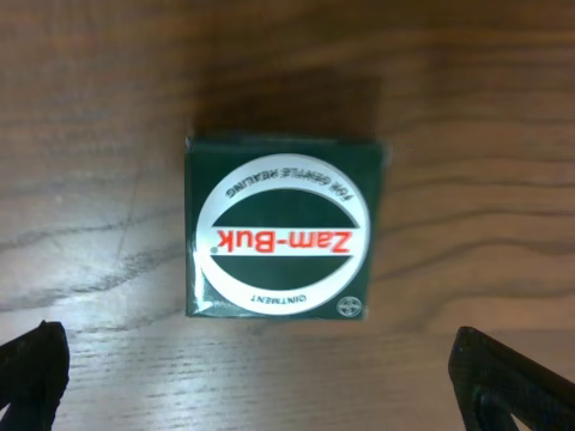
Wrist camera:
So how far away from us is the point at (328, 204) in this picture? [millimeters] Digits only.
122

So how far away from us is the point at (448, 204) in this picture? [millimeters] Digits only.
160

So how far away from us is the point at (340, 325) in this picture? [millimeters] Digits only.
173

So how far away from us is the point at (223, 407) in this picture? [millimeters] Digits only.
179

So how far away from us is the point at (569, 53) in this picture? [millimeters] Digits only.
147

